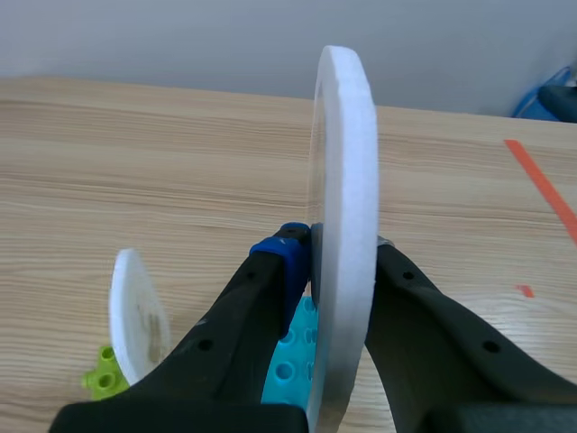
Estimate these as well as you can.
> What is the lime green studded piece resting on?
The wooden tabletop
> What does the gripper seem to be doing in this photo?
It is gripping a thin white piece, seemingly to pick it up or place it.
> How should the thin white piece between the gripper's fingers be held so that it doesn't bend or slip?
Gently but firmly, by its flat faces
> How much distance lies between the spot at 138,316 and the spot at 347,180, point to point?
~13.6 centimetres.
